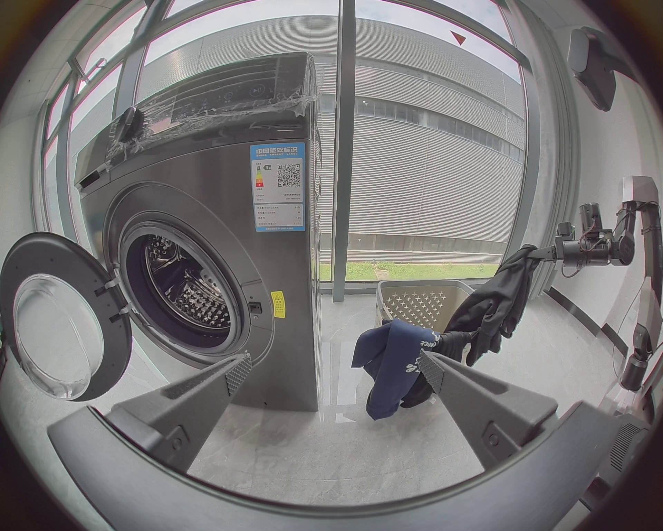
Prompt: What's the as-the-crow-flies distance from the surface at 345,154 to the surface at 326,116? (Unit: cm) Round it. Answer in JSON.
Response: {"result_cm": 23}

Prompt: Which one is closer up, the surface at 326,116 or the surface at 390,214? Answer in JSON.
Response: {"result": "surface at 326,116"}

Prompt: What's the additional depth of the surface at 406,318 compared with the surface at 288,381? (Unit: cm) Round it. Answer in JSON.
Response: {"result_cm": 30}

